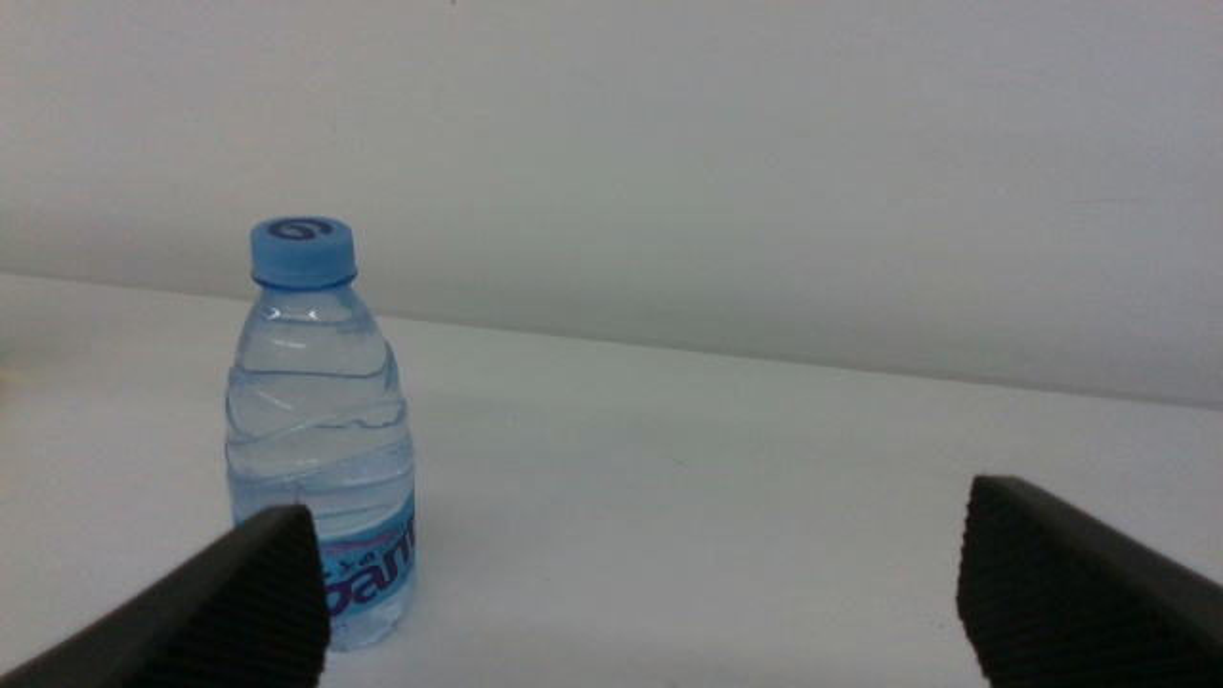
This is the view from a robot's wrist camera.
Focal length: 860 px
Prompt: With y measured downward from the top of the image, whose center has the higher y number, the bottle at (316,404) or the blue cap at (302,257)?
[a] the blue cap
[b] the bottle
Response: [b]

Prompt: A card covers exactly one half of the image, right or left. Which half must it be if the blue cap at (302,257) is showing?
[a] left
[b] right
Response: [b]

